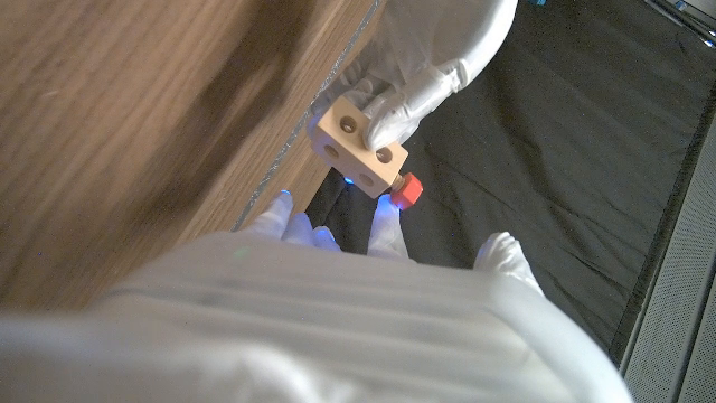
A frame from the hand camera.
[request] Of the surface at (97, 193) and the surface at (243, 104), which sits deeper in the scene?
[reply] the surface at (243, 104)
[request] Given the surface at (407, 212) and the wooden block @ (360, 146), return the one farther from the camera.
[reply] the surface at (407, 212)
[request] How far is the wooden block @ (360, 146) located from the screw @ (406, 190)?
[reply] 4.3cm
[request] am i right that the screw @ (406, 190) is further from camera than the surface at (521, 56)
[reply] nope
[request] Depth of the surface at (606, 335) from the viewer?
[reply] 61.0cm
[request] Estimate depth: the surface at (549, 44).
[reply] 71.9cm
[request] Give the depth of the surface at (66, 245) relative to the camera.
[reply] 16.1cm
